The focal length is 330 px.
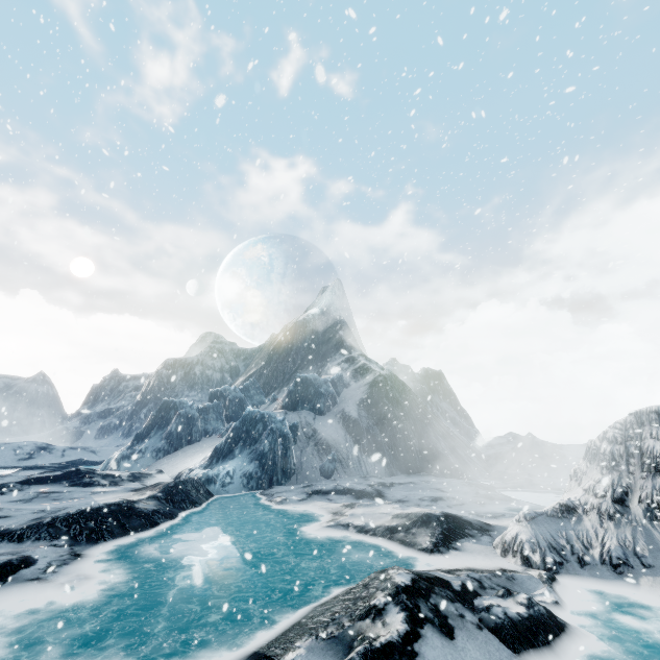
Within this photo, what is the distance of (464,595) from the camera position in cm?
713

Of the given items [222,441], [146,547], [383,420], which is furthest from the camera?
[383,420]

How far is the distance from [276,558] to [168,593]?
3.57m

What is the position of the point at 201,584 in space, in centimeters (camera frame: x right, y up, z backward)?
(-356, -713, -921)

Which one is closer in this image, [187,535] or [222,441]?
[187,535]

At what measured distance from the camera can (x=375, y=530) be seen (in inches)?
513

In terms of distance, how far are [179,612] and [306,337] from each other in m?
49.4

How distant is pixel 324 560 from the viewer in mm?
10905

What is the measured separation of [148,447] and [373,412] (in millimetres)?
22904

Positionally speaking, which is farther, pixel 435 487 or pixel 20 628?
pixel 435 487

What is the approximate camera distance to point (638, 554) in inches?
366

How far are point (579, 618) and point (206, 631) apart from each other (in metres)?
8.03

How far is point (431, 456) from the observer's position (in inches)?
1210

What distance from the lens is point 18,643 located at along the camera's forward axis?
255 inches

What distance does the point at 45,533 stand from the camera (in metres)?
11.6

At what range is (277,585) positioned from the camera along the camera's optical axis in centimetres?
913

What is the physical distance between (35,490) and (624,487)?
28.7 meters

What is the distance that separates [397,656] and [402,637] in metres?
0.35

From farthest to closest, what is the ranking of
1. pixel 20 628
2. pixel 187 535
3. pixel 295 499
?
pixel 295 499, pixel 187 535, pixel 20 628

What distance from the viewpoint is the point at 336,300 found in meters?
64.8

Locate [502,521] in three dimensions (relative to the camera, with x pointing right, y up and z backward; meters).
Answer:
(7.48, -8.45, -14.47)

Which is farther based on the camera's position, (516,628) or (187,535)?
(187,535)

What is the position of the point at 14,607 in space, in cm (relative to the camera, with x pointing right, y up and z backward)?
(-723, -641, -758)
